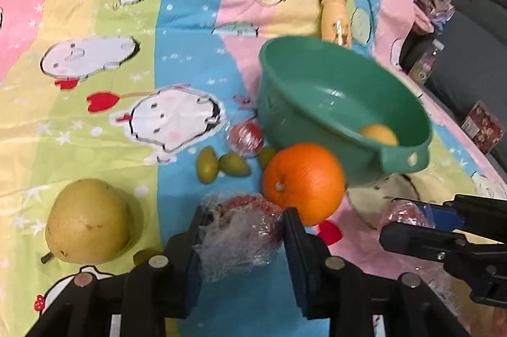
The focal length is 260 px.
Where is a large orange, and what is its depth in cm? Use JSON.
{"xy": [303, 177], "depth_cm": 17.1}
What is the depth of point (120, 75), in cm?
29.6
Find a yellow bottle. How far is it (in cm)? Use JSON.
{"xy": [336, 26], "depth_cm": 49.3}
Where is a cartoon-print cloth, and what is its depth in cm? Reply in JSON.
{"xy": [110, 54], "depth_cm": 32.8}
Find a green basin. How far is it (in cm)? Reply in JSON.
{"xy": [319, 90], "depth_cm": 34.9}
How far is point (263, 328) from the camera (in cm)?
13.2
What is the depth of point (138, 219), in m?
0.173
